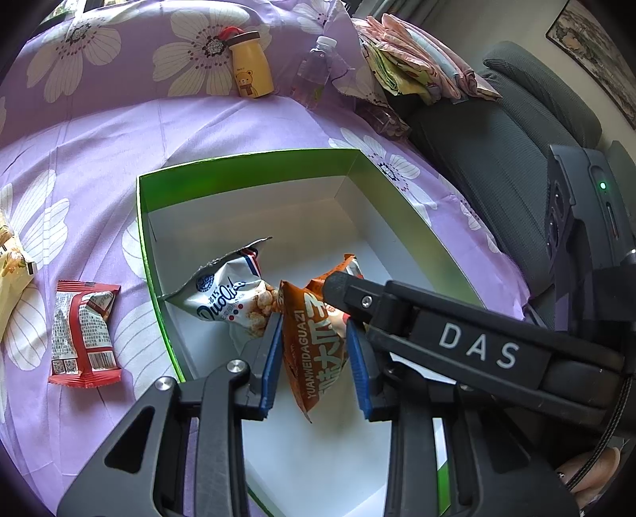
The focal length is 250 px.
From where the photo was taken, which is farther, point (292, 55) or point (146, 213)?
point (292, 55)

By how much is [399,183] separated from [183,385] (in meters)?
0.44

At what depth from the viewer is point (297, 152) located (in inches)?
7.50

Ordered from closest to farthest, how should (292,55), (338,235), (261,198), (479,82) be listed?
1. (261,198)
2. (338,235)
3. (292,55)
4. (479,82)

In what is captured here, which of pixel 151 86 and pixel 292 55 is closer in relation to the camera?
pixel 151 86

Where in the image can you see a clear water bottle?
[314,72]

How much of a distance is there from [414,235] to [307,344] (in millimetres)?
146

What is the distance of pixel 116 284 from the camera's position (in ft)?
0.46

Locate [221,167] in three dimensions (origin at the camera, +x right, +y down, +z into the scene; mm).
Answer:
(-71, -68, 159)

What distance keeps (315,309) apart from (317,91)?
0.48m

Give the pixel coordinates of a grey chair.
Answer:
(517,131)

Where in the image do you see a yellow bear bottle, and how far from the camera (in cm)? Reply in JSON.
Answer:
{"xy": [251, 66], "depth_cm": 33.2}

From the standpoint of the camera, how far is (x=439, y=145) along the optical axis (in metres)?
0.60

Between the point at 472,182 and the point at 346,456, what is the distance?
68.6cm

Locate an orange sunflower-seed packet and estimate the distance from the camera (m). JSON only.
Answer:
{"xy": [314, 342], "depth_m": 0.118}

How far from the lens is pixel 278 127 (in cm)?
33.1

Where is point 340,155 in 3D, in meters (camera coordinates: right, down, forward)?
(0.021, -0.101, 0.220)

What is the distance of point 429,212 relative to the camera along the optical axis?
406 millimetres

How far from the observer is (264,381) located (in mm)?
70

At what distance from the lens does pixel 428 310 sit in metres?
0.06

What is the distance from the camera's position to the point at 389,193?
0.714 feet

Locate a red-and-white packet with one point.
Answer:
(84, 334)

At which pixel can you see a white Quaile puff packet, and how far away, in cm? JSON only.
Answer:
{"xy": [227, 294], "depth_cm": 12.6}
